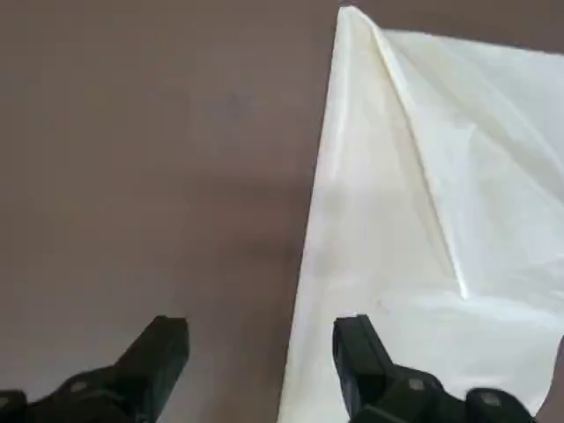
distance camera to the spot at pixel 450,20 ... 43.9 centimeters
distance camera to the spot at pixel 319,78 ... 45.2 centimeters
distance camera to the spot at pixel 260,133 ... 46.6 centimeters
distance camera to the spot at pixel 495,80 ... 45.7 centimeters
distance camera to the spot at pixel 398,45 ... 44.2 centimeters
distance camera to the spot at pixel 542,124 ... 47.3 centimeters
